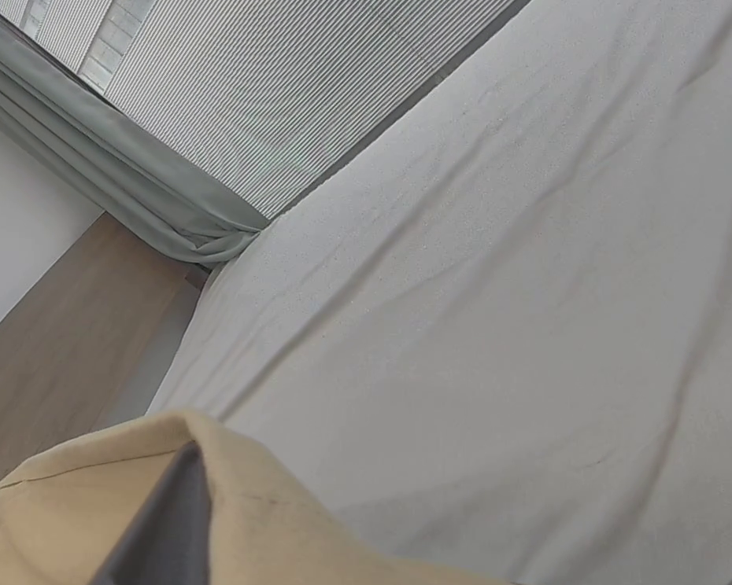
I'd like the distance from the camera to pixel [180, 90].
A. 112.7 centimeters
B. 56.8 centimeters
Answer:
A
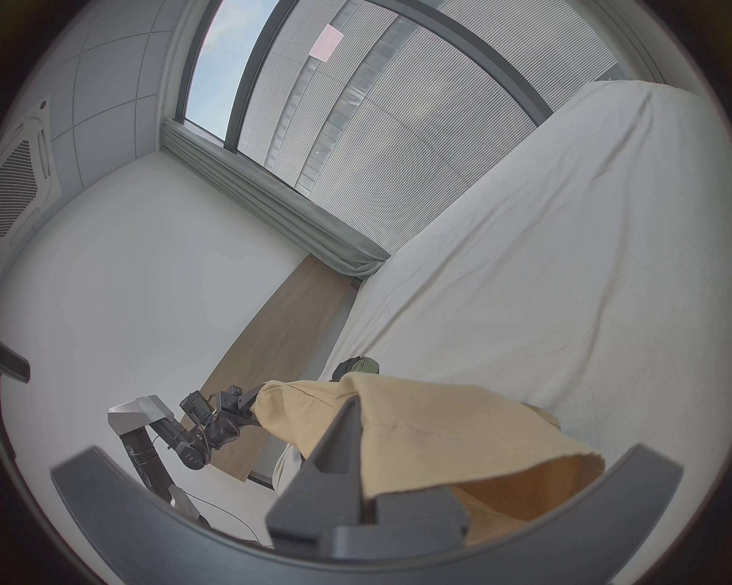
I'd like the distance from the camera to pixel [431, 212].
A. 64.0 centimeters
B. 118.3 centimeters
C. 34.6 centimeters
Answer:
B
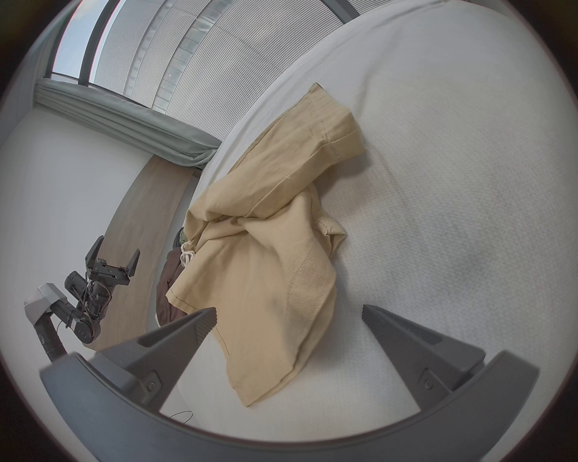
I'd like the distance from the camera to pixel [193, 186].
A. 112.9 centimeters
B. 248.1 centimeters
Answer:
A
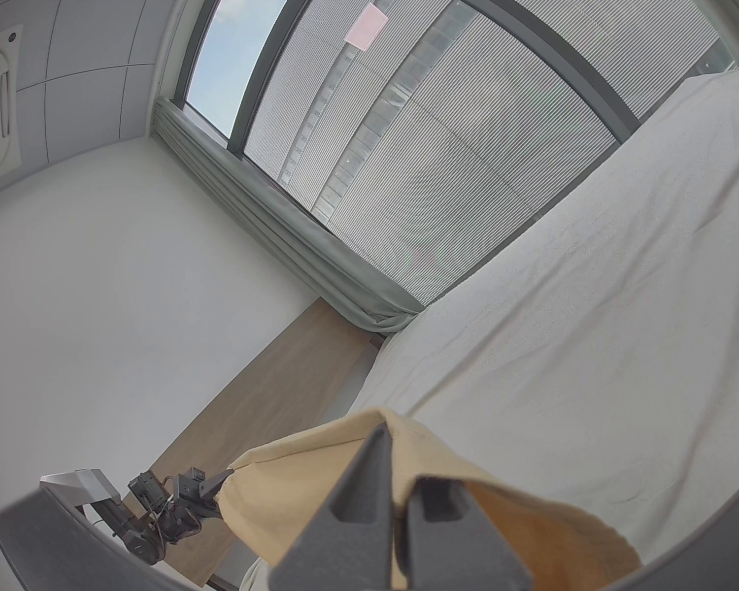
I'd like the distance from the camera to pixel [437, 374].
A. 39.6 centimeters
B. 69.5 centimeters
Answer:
B
